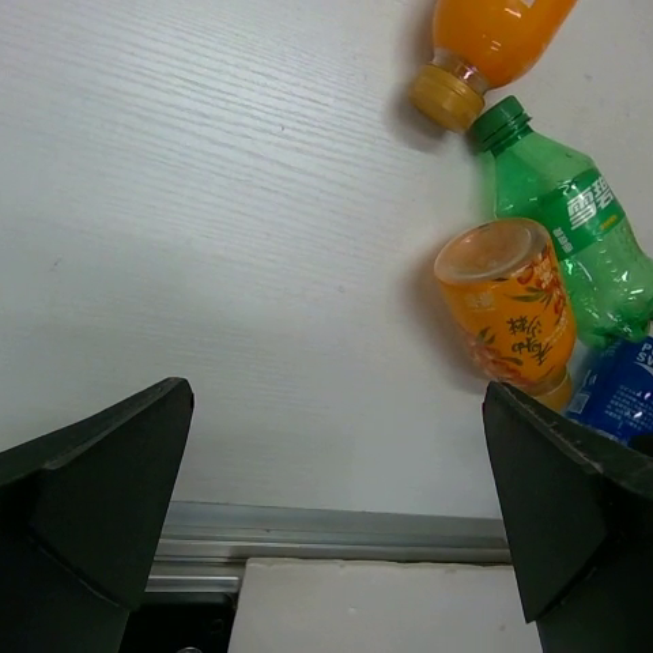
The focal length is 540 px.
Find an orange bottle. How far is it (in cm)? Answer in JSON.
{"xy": [490, 41], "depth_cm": 26.9}
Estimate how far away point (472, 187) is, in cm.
32.8
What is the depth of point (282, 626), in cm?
31.5
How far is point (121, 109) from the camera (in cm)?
25.8
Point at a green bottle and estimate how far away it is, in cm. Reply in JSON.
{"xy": [550, 184], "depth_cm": 30.0}
